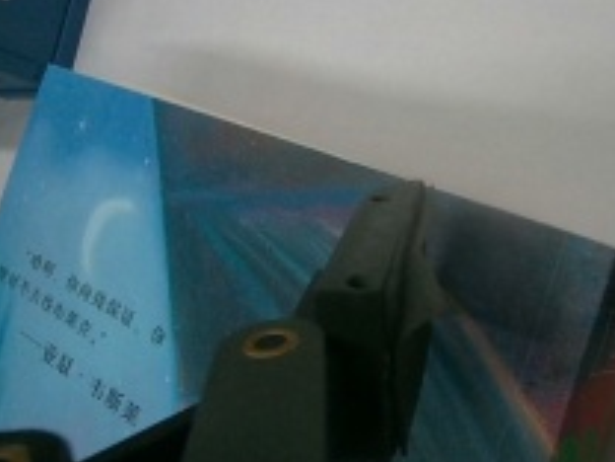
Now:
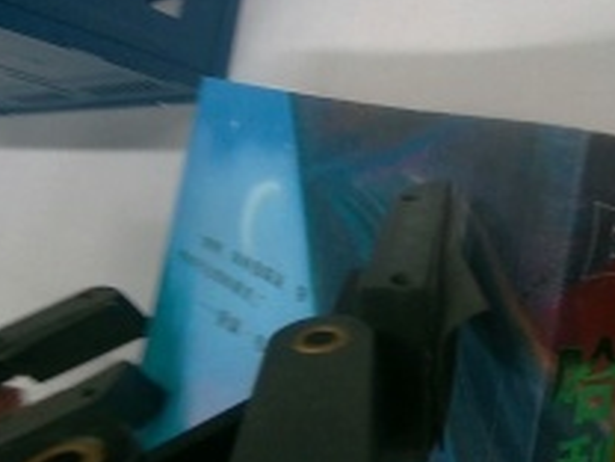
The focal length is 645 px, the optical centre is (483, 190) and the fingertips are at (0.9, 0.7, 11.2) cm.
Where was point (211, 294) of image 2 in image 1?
[37, 324]
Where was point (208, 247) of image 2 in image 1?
[36, 266]
